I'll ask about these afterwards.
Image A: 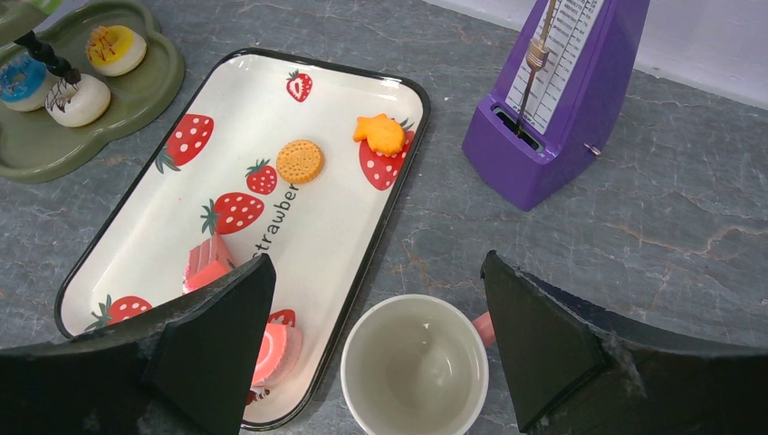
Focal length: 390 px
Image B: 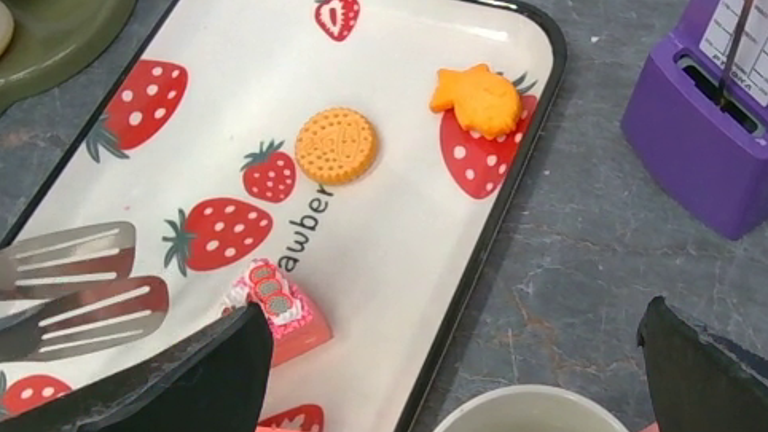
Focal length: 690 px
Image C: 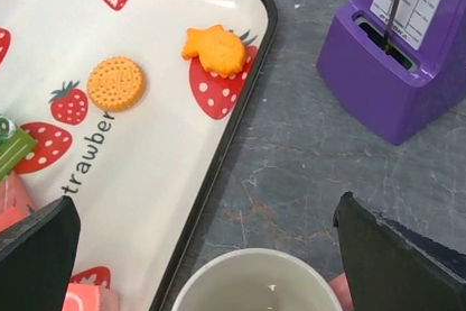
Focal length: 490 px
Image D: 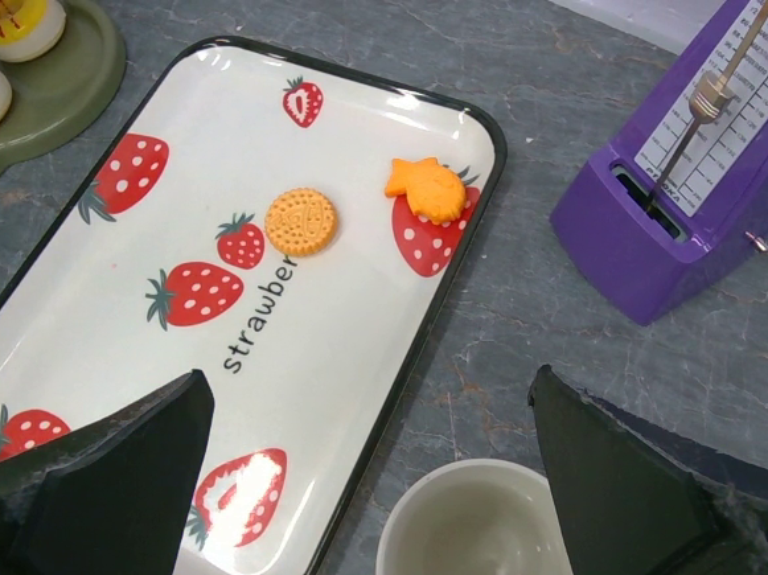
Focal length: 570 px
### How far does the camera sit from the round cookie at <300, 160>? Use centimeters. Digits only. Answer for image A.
39.1

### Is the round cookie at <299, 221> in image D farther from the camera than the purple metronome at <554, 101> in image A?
Yes.

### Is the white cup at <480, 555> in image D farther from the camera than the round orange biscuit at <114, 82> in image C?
No.

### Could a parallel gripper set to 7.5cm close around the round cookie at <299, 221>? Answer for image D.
Yes.

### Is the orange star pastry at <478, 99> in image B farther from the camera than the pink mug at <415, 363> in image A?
Yes.

